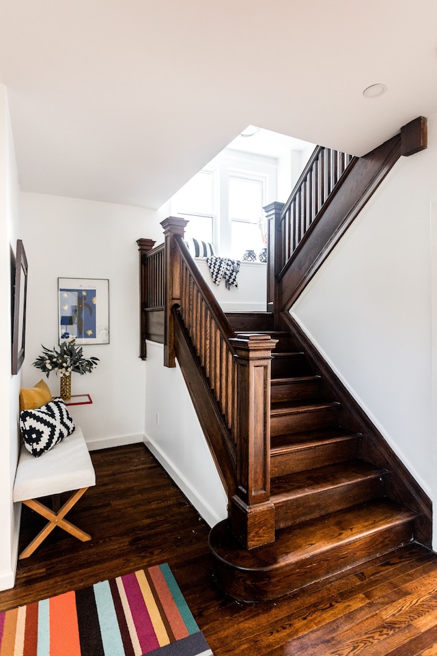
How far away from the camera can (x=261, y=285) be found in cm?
475

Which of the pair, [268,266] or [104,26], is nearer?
[104,26]

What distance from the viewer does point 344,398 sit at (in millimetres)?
2971

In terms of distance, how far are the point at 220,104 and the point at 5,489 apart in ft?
8.24

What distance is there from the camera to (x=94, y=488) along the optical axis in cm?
320

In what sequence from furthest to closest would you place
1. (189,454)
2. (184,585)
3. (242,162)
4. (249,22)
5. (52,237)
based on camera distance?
(242,162)
(52,237)
(189,454)
(184,585)
(249,22)

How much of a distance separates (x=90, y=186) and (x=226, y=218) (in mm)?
2069

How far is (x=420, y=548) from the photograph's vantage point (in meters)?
2.36

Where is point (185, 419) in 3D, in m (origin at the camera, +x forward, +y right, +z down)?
(3.07, -0.27, 0.75)

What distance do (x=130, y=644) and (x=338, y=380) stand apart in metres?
2.18

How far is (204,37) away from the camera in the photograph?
1699 millimetres

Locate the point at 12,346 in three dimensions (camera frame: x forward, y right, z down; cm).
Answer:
(221, -121, 11)

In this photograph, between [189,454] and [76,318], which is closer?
[189,454]

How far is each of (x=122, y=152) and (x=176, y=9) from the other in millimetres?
1459

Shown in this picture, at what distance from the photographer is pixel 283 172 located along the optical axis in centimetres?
549

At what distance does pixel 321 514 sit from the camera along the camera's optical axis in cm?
236

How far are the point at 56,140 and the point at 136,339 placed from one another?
217cm

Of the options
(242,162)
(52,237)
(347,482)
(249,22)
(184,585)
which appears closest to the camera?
(249,22)

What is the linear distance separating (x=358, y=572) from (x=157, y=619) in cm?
114

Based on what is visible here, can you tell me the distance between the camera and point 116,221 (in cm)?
411

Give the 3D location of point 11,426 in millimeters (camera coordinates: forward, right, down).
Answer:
(2148, -1185, 560)

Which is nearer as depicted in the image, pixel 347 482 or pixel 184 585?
pixel 184 585

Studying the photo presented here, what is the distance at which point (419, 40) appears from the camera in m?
1.71
